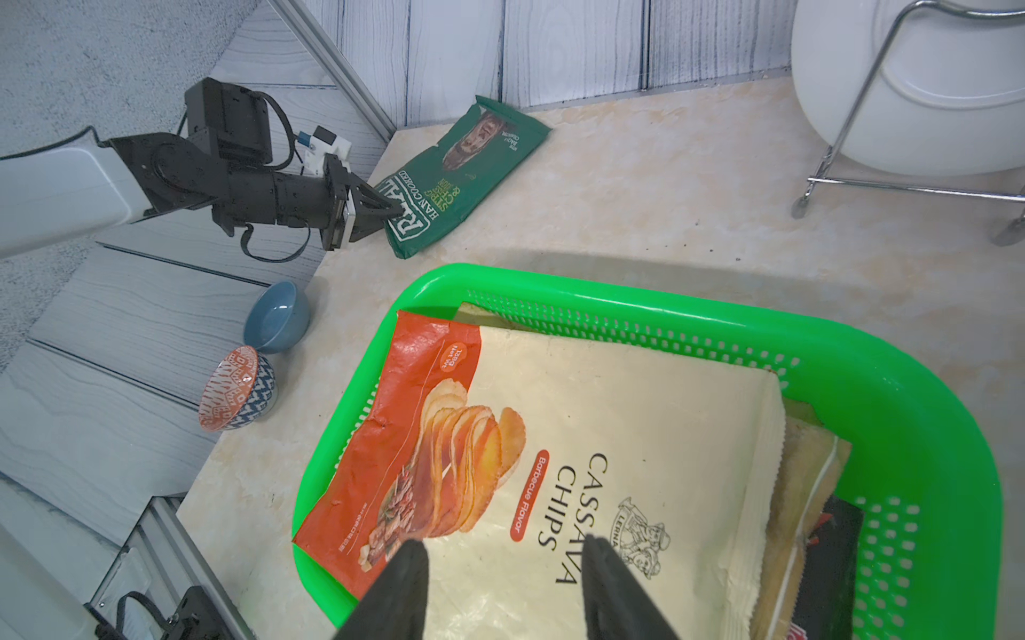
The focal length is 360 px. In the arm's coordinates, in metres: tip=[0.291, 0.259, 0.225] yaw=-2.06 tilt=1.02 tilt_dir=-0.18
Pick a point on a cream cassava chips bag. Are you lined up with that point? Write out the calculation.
Cream cassava chips bag: at (528, 441)
Going straight down, the gripper lands at: (633, 547)
Offset right in the picture ≈ -0.041 m
Offset up in the picture ≈ 0.054 m
Picture right, in the arm's axes = (cos(yaw), sin(yaw)) = (cos(-2.06), sin(-2.06)) = (-0.470, -0.883)
Picture up, in the arm's axes = (-sin(yaw), cos(yaw)) = (0.883, -0.470)
Move = offset right × picture right + offset up × picture up = -0.041 × (-0.470, -0.883) + 0.054 × (0.883, -0.470) = (0.067, 0.011) m
New position = tip + move = (0.291, 0.259) + (0.067, 0.011) = (0.358, 0.270) m
Distance to move = √(0.067² + 0.011²) = 0.068 m
Lined up (within 0.02 m)? 0.068 ≥ 0.02, so no
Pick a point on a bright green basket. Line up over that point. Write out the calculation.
Bright green basket: at (920, 476)
Going straight down, the gripper lands at: (633, 547)
Offset right in the picture ≈ 0.136 m
Offset up in the picture ≈ 0.027 m
Picture right, in the arm's axes = (cos(yaw), sin(yaw)) = (cos(-2.06), sin(-2.06)) = (-0.470, -0.883)
Picture up, in the arm's axes = (-sin(yaw), cos(yaw)) = (0.883, -0.470)
Move = offset right × picture right + offset up × picture up = 0.136 × (-0.470, -0.883) + 0.027 × (0.883, -0.470) = (-0.040, -0.133) m
New position = tip + move = (0.291, 0.259) + (-0.040, -0.133) = (0.251, 0.126) m
Distance to move = √((-0.040)² + (-0.133)²) = 0.139 m
Lined up to begin with (within 0.02 m)? 0.139 ≥ 0.02, so no
